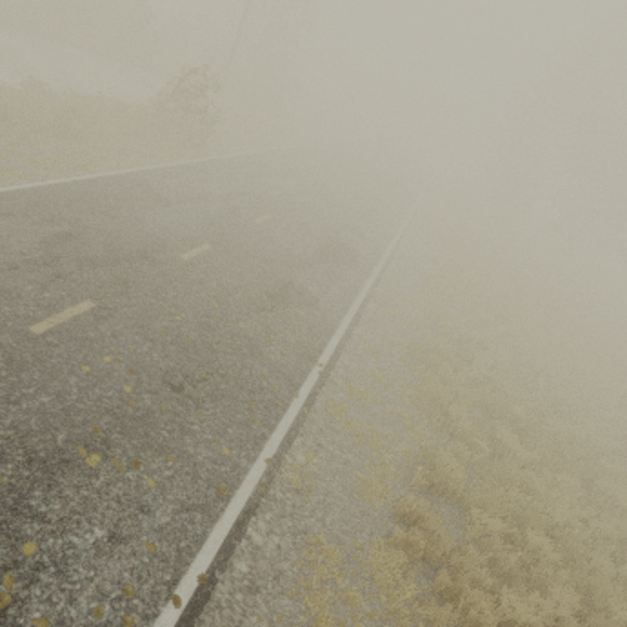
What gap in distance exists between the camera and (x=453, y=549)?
28.0 ft

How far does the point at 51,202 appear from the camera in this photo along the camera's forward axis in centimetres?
1180

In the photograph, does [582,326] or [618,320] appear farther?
[618,320]

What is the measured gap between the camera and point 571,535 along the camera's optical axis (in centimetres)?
1011

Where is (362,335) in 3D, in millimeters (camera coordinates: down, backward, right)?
(597, -14217, 1057)

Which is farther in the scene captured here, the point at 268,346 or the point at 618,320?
the point at 618,320

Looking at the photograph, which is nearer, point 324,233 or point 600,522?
point 600,522

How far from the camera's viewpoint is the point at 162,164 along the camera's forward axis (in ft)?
60.3

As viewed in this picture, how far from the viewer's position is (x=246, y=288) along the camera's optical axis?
12.6 metres

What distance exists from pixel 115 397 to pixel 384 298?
1130 centimetres

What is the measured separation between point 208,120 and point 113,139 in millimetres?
4480

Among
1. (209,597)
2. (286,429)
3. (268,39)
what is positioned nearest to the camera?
(209,597)

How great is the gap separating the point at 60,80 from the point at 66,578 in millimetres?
24064

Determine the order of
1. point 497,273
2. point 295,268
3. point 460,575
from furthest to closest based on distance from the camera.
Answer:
1. point 497,273
2. point 295,268
3. point 460,575

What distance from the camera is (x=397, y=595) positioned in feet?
23.2

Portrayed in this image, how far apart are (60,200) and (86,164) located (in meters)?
3.57

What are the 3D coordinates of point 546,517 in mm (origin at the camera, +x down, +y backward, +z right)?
(3480, -10155, 3830)

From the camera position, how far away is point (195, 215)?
1520 centimetres

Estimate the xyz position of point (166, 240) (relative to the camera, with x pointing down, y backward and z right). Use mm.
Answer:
(-1548, -12762, -3280)

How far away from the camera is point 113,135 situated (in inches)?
749

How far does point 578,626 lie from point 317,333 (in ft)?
22.5

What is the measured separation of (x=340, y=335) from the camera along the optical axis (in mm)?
13188
